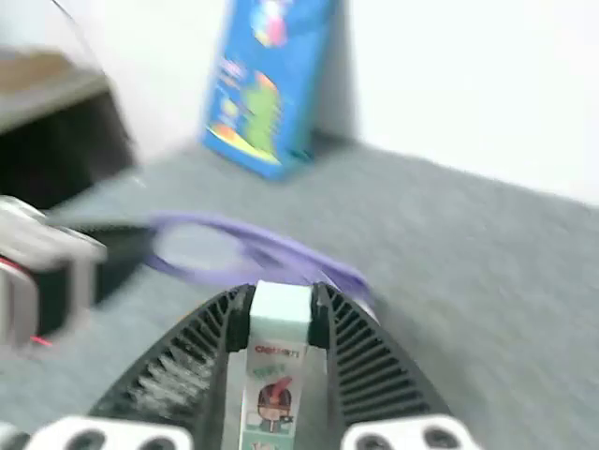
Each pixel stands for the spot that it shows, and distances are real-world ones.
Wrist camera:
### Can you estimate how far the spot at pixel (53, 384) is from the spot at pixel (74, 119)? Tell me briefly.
Somewhere around 110.7 centimetres.

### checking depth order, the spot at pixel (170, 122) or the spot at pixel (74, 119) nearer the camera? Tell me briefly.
The spot at pixel (170, 122), it seems.

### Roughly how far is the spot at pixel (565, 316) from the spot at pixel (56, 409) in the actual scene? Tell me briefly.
That's roughly 46.0 centimetres.

